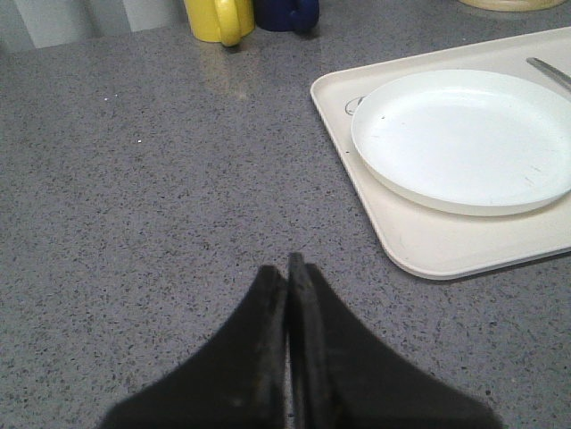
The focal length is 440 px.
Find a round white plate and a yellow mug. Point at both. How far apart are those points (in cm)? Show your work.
Round white plate: at (465, 142), depth: about 36.9 cm
Yellow mug: at (223, 21), depth: about 52.1 cm
Gap in the image plane: about 27.6 cm
Depth gap = 52.1 - 36.9 = 15.2 cm
Straight-line distance = sqrt(gap in the image plane^2 + depth gap^2) = sqrt(27.6^2 + 15.2^2) = 31.5 cm
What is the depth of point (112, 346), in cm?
26.7
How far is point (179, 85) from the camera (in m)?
0.50
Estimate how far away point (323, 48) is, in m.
0.53
